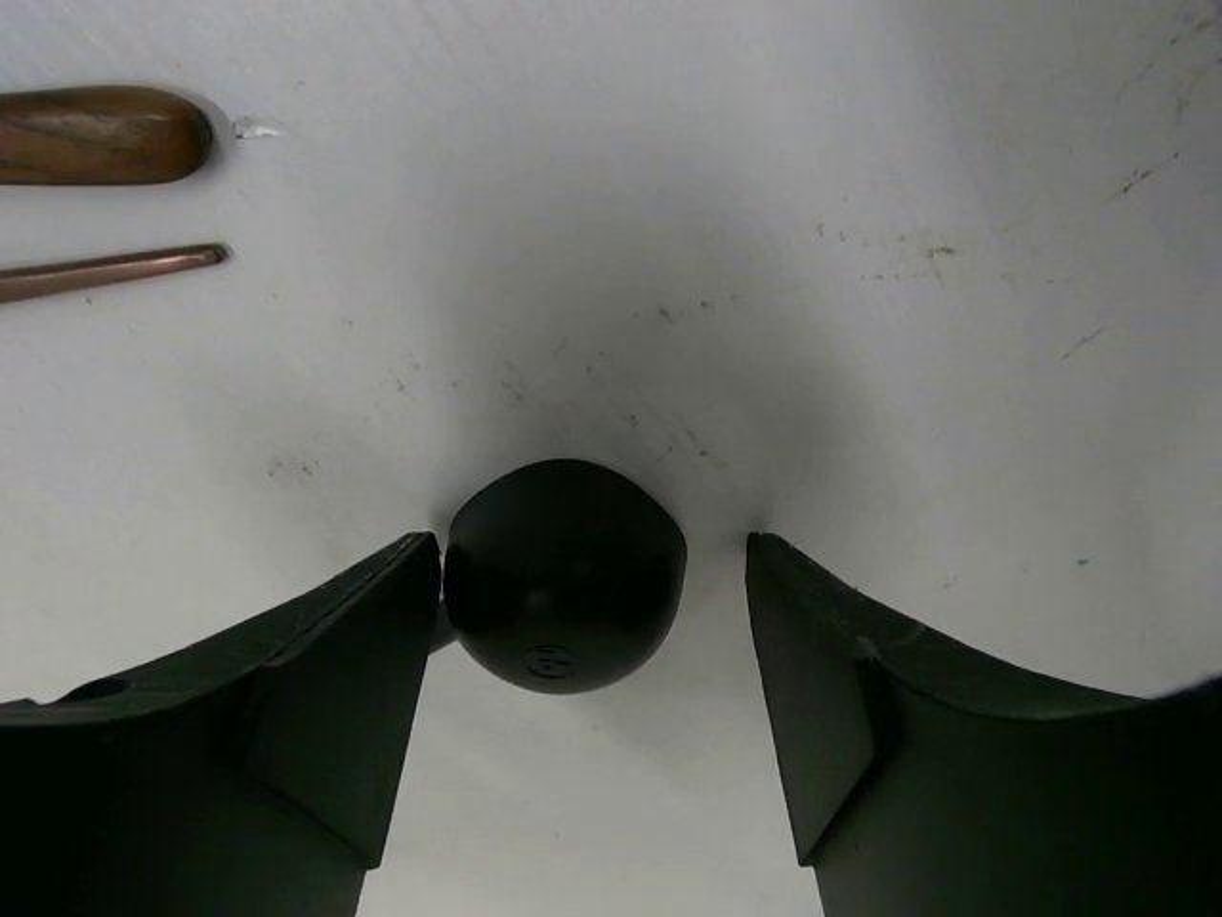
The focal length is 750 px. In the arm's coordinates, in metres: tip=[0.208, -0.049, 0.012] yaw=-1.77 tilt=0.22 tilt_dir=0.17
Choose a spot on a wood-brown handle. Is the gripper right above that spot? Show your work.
Wood-brown handle: pixel (96, 134)
Spot straight below the gripper: (587, 550)
Gap right in the image: about -0.064 m
Gap up in the image: about 0.079 m
Image right, in the arm's axes = (cos(yaw), sin(yaw)) = (cos(-1.77), sin(-1.77)) = (-0.198, -0.980)
Image up, in the arm's axes = (-sin(yaw), cos(yaw)) = (0.980, -0.198)
Move = gap right * image right + gap up * image up = -0.064 * (-0.198, -0.980) + 0.079 * (0.980, -0.198) = (0.090, 0.047) m
New position = tip + move = (0.208, -0.049) + (0.090, 0.047) = (0.298, -0.002) m
Distance to move = sqrt(0.090^2 + 0.047^2) = 0.102 m
Lined up (within 0.02 m)? 0.102 >= 0.02, so no
